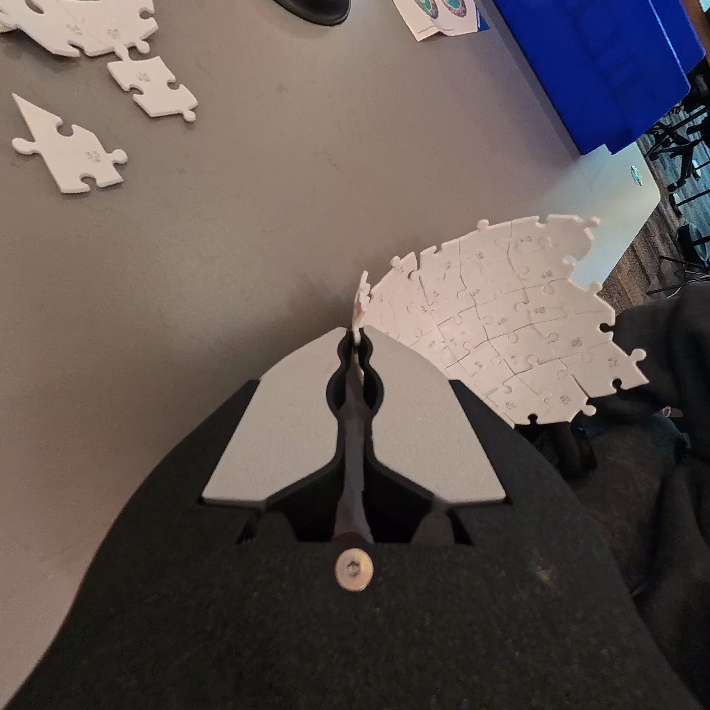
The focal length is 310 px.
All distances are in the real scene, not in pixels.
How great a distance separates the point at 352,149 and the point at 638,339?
27.7 centimetres

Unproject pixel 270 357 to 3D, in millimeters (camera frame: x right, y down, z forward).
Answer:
(-43, 1, 160)

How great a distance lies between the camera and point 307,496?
6.8cm

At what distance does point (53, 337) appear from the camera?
122mm

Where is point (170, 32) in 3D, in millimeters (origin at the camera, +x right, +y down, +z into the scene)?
(-99, -174, 167)

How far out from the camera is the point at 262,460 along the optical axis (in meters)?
0.07

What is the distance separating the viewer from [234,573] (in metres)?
0.05

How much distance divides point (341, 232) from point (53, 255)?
13.8 centimetres

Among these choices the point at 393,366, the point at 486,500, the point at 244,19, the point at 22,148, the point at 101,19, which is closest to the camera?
the point at 486,500

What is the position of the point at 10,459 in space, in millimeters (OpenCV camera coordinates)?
(-120, 36, 110)

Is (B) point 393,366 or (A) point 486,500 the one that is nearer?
(A) point 486,500

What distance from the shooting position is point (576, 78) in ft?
1.18

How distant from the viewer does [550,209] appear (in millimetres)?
333

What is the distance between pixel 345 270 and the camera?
193 mm

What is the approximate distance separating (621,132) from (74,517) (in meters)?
0.58

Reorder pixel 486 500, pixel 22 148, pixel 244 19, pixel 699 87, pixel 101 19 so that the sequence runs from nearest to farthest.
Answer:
1. pixel 486 500
2. pixel 22 148
3. pixel 101 19
4. pixel 244 19
5. pixel 699 87

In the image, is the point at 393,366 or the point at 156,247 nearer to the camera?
the point at 393,366

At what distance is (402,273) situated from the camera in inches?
6.62

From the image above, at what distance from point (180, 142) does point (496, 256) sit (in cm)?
17.6

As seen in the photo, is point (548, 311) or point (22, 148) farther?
point (548, 311)

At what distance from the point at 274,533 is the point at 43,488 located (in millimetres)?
112

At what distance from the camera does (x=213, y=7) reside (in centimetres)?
18.3

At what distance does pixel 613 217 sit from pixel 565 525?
0.52 meters
